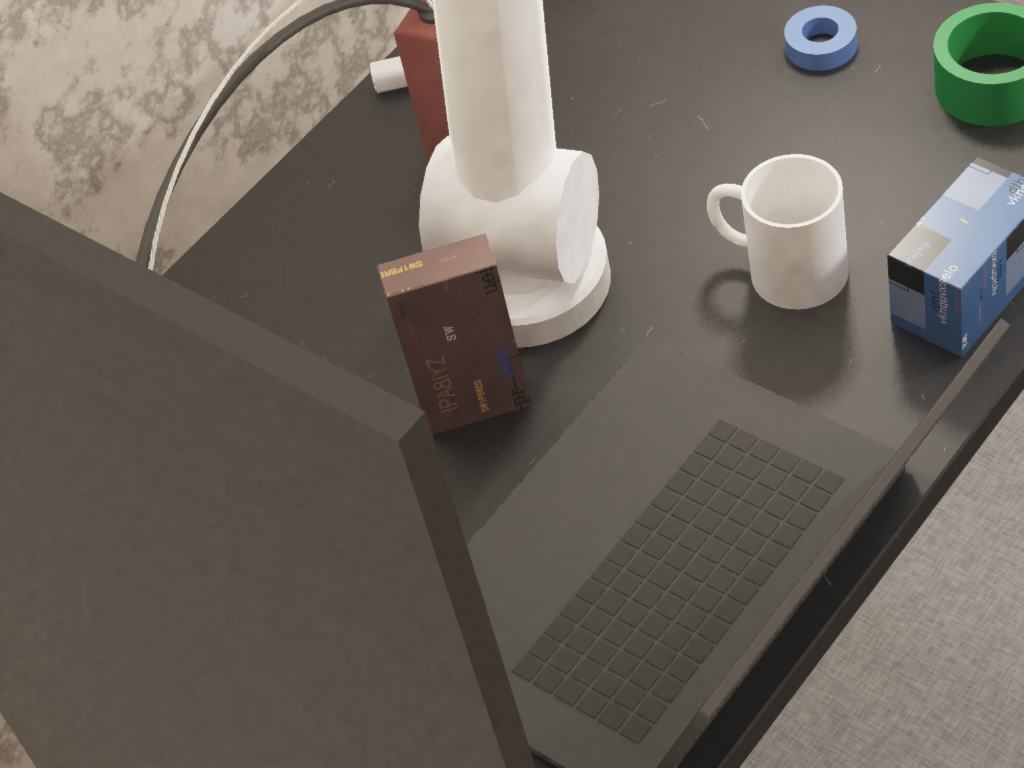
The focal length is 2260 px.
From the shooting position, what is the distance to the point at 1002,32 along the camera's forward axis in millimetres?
1919

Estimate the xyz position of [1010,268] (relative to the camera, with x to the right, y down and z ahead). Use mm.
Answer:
(382, -89, 1734)

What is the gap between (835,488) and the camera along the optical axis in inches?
65.46

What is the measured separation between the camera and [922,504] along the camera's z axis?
5.454 feet

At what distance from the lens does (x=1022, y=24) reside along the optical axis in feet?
6.23

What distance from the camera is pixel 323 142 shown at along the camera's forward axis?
2.01 m

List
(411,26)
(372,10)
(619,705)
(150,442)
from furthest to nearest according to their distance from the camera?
(372,10), (411,26), (619,705), (150,442)

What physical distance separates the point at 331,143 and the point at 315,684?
2.468 feet

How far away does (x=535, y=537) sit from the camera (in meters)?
1.68

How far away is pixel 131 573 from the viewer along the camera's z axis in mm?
1449

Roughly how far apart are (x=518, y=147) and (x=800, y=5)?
16.96 inches

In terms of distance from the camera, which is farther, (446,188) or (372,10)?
(372,10)

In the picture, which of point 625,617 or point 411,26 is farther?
point 411,26

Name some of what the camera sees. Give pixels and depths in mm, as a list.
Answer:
- laptop (670, 551): 1651 mm
- box (961, 259): 1695 mm

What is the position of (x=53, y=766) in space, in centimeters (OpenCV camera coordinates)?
(-41.3, 34.5, 203.7)

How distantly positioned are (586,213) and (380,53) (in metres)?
0.73

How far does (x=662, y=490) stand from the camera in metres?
1.69

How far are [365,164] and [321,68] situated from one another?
0.43m
